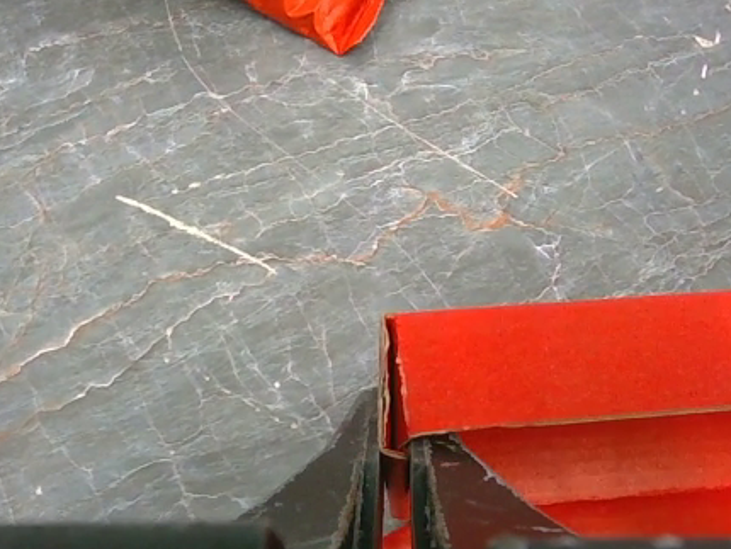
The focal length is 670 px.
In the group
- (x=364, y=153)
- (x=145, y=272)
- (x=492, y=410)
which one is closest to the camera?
(x=492, y=410)

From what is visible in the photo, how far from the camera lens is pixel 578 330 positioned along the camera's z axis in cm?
11.1

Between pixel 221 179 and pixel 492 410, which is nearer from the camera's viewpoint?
pixel 492 410

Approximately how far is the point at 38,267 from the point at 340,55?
5.58 inches

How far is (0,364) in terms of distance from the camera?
21.6 cm

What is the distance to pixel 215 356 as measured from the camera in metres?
0.213

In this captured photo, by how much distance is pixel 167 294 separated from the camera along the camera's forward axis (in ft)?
0.741

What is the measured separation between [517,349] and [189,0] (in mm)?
258

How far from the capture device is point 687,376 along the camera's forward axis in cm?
10.5

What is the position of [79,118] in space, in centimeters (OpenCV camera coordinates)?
(-11.2, -6.1, 27.2)

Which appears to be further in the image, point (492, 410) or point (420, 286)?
point (420, 286)

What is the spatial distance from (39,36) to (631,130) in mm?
248

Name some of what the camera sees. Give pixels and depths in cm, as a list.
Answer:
- red panels (670, 356): 10.8 cm

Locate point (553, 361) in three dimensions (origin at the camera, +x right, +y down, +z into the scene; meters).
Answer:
(0.031, 0.014, 0.109)

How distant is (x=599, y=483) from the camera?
12.8 cm

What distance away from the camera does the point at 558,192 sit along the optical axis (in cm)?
23.7

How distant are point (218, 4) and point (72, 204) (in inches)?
4.54

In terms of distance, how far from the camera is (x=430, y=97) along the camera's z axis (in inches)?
10.47
